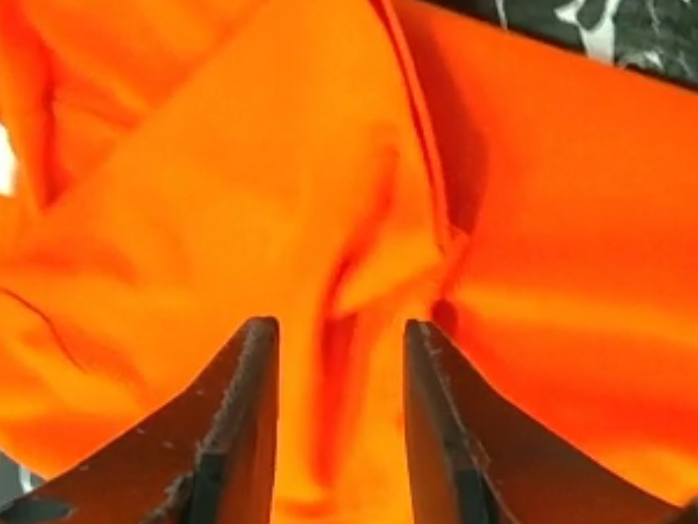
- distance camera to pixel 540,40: 0.206 m
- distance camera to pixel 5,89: 0.303 m
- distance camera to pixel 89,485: 0.082 m
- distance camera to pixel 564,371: 0.213 m
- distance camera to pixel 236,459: 0.093 m
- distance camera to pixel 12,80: 0.300 m
